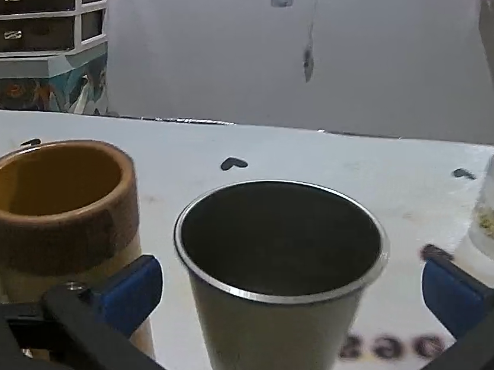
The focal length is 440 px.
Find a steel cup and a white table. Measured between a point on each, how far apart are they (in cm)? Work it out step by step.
Steel cup: pixel (279, 271), depth ≈ 20.9 cm
White table: pixel (382, 176), depth ≈ 45.0 cm
Gap in the image plane ≈ 10.6 cm
Depth gap = 45.0 − 20.9 = 24.1 cm
Total distance = √(gap in the image plane² + depth gap²) = √(10.6² + 24.1²) = 26.3 cm
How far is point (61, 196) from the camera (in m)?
0.190
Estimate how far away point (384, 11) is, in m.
1.045
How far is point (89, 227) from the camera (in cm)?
14.4
